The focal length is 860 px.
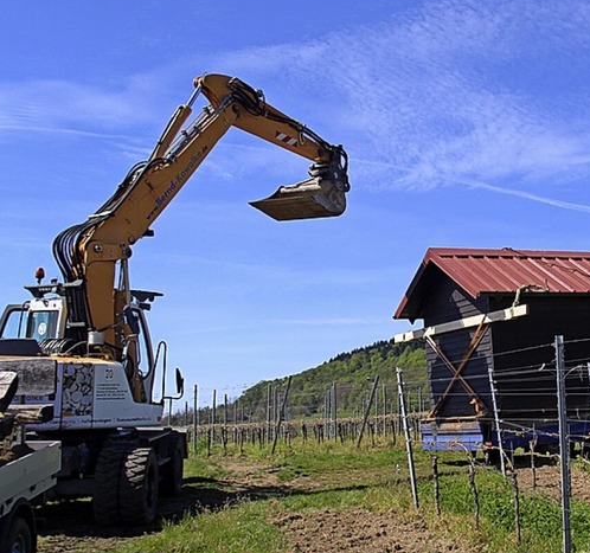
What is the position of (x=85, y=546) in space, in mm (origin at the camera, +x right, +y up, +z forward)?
(-2647, -3421, 11110)

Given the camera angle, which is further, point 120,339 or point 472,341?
point 472,341

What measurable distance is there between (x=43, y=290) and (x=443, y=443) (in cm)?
880

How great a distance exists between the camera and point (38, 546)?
433 inches

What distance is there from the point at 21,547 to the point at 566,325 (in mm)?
12220

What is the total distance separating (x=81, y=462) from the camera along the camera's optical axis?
41.7 ft

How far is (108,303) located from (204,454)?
14.5 m

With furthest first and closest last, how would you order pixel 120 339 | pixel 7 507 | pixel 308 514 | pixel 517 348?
pixel 517 348 → pixel 120 339 → pixel 308 514 → pixel 7 507

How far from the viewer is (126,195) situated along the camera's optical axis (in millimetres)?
14748

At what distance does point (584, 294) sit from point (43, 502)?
11.6 m

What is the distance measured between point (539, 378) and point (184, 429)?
25.2ft

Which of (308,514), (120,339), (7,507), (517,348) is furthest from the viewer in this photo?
(517,348)

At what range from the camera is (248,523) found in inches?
454

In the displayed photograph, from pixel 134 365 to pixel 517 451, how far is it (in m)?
8.01

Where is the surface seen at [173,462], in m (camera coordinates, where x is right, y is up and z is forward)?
(-2.19, -3.36, 15.78)

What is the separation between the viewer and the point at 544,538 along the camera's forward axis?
28.4 ft

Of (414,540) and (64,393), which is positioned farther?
(64,393)

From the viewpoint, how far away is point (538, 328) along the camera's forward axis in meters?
17.3

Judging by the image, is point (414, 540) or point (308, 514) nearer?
point (414, 540)

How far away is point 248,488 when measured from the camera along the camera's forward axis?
17.1m

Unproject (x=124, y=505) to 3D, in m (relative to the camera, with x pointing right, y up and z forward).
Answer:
(-2.39, -3.21, 12.29)

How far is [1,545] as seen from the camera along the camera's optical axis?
7943 mm

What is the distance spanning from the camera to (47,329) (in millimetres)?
14158
